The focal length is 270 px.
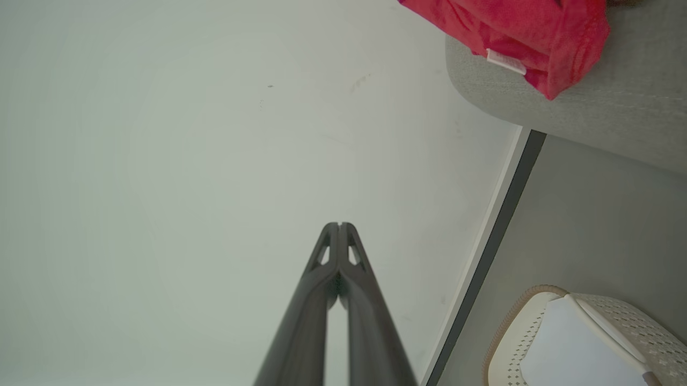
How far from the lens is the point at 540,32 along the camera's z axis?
0.512 ft

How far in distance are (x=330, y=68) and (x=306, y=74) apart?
47 mm

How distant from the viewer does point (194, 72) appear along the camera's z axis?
1.580 ft

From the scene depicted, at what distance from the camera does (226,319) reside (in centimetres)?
75.4

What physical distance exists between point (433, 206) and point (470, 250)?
179mm

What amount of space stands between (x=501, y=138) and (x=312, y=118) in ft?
1.36

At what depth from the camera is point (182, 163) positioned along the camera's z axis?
0.55 metres

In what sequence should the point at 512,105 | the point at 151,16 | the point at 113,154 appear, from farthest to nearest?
the point at 113,154 → the point at 151,16 → the point at 512,105

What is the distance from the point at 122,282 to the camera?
2.224ft

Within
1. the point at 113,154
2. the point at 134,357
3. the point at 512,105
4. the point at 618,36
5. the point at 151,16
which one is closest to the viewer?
the point at 618,36

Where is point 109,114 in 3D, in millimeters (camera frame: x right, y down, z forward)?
(-466, -203, 504)

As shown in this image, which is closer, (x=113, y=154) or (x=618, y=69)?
(x=618, y=69)

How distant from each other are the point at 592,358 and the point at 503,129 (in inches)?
17.47

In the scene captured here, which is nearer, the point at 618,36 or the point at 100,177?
the point at 618,36

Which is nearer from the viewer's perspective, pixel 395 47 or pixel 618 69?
pixel 618 69

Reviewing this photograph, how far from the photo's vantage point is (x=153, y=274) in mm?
672

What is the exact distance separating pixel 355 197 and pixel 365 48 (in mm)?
298

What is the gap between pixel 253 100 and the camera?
508mm

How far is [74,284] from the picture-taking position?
67.1 cm

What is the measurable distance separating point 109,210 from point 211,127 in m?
0.33

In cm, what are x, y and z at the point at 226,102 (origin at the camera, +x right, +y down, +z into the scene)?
(-22.8, -22.3, 50.6)

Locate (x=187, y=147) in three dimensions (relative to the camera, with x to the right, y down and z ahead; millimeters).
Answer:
(-324, -142, 541)

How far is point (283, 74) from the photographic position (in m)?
0.49
